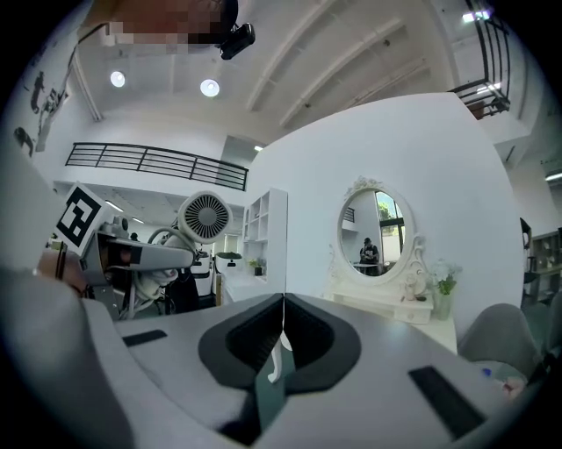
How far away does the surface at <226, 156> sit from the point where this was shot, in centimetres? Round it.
405cm
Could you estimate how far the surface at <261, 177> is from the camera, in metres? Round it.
2.81m
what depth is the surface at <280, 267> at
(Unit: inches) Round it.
61in
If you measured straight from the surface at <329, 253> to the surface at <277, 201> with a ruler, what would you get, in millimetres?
938mm
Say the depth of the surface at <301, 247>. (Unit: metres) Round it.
1.36m
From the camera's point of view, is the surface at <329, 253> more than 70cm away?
Yes
